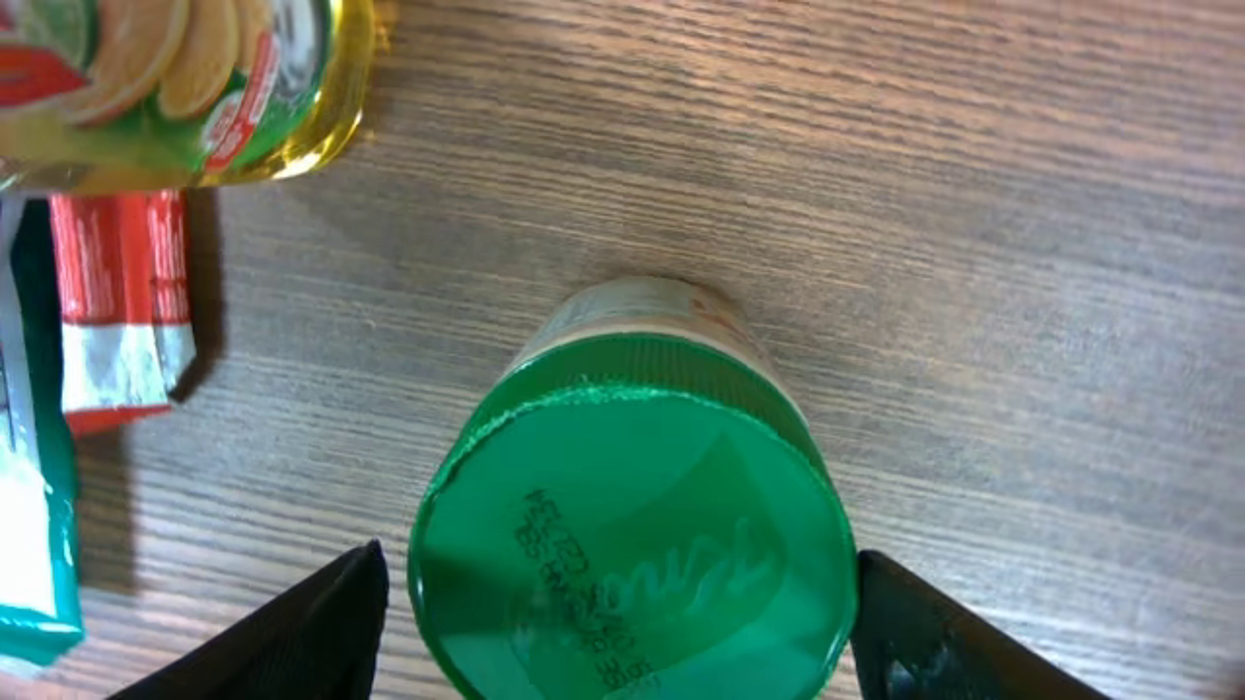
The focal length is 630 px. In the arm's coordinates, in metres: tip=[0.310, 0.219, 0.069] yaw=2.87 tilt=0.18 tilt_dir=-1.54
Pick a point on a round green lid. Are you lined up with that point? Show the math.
Round green lid: at (642, 525)
Going straight down, the gripper lands at: (614, 579)
Offset right in the picture ≈ 0.003 m
Offset up in the picture ≈ 0.014 m
Picture right, in the arm's axes = (cos(yaw), sin(yaw)) = (cos(2.87), sin(2.87)) = (-0.963, 0.268)
Picture up, in the arm's axes = (-sin(yaw), cos(yaw)) = (-0.268, -0.963)
Move = offset right * picture right + offset up * picture up = 0.003 * (-0.963, 0.268) + 0.014 * (-0.268, -0.963) = (-0.007, -0.013) m
Goal = tip + move = (0.310, 0.219) + (-0.007, -0.013) = (0.303, 0.206) m
Length of the move = sqrt((-0.007)^2 + (-0.013)^2) = 0.015 m
Lined up (within 0.02 m)? 0.015 < 0.02, so yes
